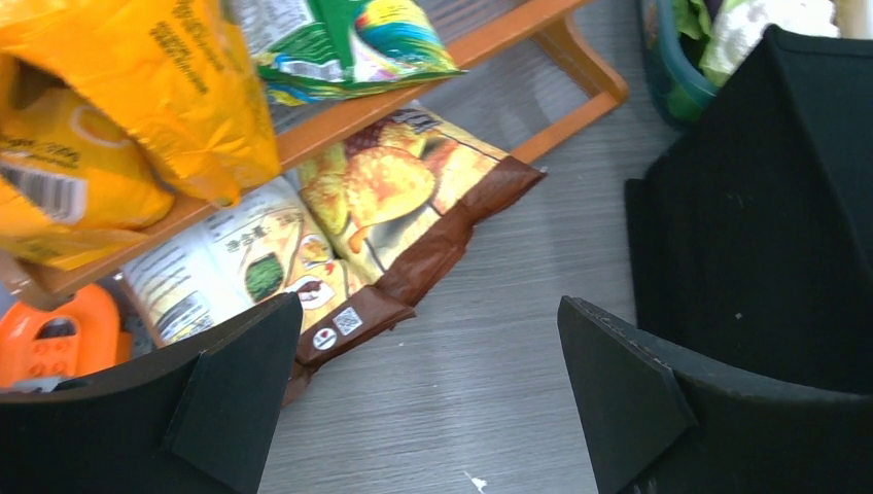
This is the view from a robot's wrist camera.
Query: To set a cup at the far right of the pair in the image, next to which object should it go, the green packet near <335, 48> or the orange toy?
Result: the green packet
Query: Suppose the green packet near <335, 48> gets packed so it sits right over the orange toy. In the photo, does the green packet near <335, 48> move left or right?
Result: left
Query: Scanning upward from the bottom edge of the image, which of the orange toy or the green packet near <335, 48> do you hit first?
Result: the orange toy
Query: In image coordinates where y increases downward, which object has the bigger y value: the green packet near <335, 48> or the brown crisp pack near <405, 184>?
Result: the brown crisp pack
